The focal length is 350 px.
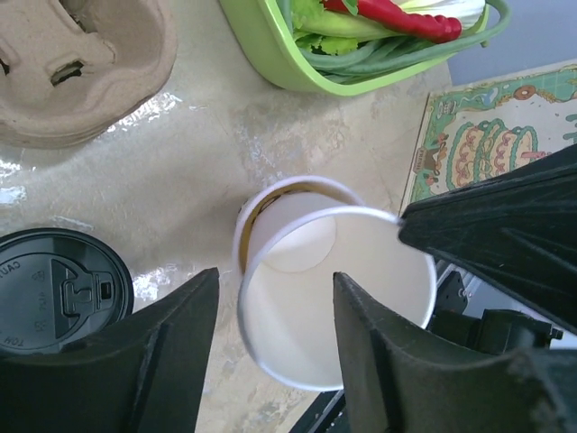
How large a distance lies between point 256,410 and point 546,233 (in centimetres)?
29.6

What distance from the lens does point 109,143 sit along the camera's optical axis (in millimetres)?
239

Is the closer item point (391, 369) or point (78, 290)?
point (391, 369)

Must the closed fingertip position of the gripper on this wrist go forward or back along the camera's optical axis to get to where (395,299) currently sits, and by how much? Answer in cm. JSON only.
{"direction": "forward", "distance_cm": 2.7}

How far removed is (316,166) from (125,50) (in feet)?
0.681

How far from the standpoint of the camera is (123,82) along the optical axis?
0.167 m

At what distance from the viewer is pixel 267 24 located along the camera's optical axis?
23.7 centimetres

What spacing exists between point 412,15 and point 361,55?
0.198ft

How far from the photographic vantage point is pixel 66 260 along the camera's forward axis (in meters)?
0.218

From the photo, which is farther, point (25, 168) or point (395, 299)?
point (25, 168)

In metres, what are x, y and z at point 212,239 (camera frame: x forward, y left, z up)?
(0.290, 0.068, -0.017)

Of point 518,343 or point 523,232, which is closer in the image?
point 523,232

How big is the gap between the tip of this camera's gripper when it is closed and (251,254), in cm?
1.4

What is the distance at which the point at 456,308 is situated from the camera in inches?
21.38

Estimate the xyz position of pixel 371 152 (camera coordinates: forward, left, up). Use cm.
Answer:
(41.7, -9.2, 7.9)

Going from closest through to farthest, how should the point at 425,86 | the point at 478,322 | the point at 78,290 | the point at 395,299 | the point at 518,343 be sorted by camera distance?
the point at 395,299
the point at 78,290
the point at 518,343
the point at 478,322
the point at 425,86

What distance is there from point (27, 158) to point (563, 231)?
0.893 ft

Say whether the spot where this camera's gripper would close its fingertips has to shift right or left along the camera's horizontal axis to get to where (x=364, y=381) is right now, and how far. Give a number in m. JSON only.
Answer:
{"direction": "right", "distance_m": 0.026}

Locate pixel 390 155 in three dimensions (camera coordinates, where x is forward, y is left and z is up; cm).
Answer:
(44.0, -12.1, 8.0)

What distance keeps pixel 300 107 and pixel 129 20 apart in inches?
7.32

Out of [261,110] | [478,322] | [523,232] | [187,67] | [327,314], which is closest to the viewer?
[523,232]

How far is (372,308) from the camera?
0.325 feet

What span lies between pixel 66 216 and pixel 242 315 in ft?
0.503

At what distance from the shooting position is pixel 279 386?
1.125 feet

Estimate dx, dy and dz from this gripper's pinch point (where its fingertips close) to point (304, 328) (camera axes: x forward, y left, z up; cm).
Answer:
(3.9, -1.3, -3.4)

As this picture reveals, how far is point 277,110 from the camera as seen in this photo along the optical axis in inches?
12.86

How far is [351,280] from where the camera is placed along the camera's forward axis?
12.9cm
